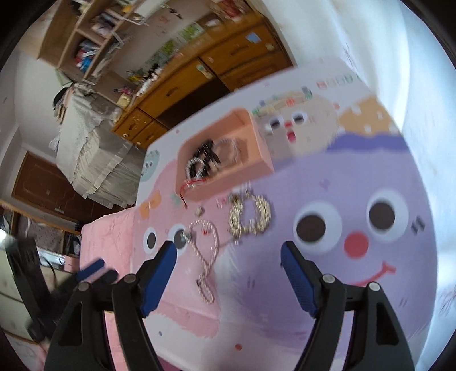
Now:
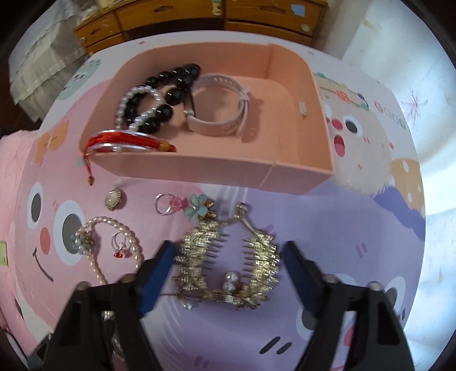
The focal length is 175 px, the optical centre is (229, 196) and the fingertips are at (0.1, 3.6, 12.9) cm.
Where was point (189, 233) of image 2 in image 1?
[230, 211]
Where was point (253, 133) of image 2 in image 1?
[245, 157]
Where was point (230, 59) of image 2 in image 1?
[221, 127]
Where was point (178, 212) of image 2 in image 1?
[226, 204]
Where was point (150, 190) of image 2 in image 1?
[213, 201]
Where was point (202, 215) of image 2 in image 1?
[233, 200]
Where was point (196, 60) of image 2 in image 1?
[208, 136]
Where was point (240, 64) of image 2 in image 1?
[228, 126]
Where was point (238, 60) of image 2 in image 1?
[225, 126]
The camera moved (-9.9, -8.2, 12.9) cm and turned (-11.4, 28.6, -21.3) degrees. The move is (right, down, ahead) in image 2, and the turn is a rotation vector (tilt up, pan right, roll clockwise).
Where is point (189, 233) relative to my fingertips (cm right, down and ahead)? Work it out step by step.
Same point in image 1: (230, 211)
Lens distortion: small
With the camera's turn undone = (230, 211) rotated by (11.4, -28.6, 21.3) degrees = (137, 157)
Parallax in y = 157 − 233 = -76 px
Pixels from centre = 157 − 196 = -39 px
Depth = (focal length × move down − pixels from centre × move ahead) ÷ parallax = (175 × (-8.2) − (-39) × 12.9) ÷ (-76) = (-1435 − (-503.1)) ÷ (-76) = -931.9 ÷ (-76) = 12.3 cm
Right of the camera ≈ -2.9 cm
Down from the camera ≈ 2.7 cm
From the fingertips = (right, down, depth) − fingertips = (-2.9, 2.7, 12.3) − (0.1, 3.6, 12.9) = (-3.0, -0.9, -0.6) cm
Between the fingers? maybe
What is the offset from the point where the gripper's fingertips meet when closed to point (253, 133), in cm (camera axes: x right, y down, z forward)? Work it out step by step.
Same point in image 1: (245, 157)
Lens distortion: small
With the camera's turn undone = (245, 157) rotated by (11.4, -28.6, 21.3) degrees = (176, 107)
Parallax in x = 176 − 253 = -77 px
Pixels from centre = 176 − 229 = -53 px
Depth = (focal length × move right − pixels from centre × move ahead) ÷ parallax = (175 × (-9.9) − (-53) × 12.9) ÷ (-77) = (-1732.5 − (-683.7)) ÷ (-77) = -1048.8 ÷ (-77) = 13.6 cm
Right of the camera ≈ 2.0 cm
Down from the camera ≈ -5.2 cm
From the fingertips = (right, down, depth) − fingertips = (2.0, -5.2, 13.6) − (0.1, 3.6, 12.9) = (1.9, -8.8, 0.7) cm
Between the fingers? no
